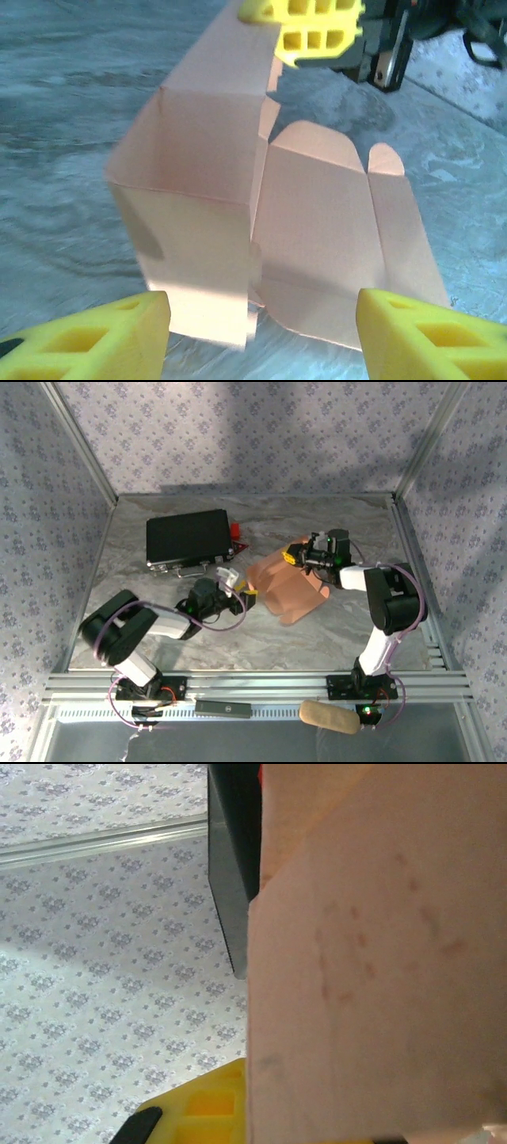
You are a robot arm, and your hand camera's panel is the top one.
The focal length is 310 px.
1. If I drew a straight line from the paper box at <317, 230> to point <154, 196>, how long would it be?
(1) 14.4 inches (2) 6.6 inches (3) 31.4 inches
(2) 6.6 inches
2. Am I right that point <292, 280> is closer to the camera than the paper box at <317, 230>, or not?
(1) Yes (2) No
(1) Yes
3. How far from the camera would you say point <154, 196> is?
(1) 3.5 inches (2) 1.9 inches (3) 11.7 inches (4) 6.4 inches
(1) 3.5 inches
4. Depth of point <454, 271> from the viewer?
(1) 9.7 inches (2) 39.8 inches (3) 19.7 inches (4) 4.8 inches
(1) 9.7 inches
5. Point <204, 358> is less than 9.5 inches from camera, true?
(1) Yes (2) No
(1) Yes
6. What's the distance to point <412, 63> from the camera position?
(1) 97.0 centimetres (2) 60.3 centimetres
(2) 60.3 centimetres
